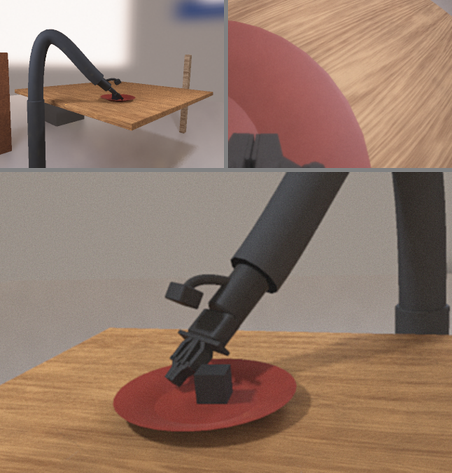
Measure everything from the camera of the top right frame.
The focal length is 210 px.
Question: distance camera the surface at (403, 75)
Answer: ~15.7 cm

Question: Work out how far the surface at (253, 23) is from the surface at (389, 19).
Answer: ~12.6 cm

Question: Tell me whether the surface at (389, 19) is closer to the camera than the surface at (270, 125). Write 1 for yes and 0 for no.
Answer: 0

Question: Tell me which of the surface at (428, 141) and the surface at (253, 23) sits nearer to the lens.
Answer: The surface at (428, 141)

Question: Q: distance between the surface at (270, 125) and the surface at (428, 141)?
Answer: ~10.0 cm

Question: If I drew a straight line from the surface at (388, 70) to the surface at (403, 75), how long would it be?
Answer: ~1.2 cm

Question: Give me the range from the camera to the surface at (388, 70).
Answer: ~15.7 cm

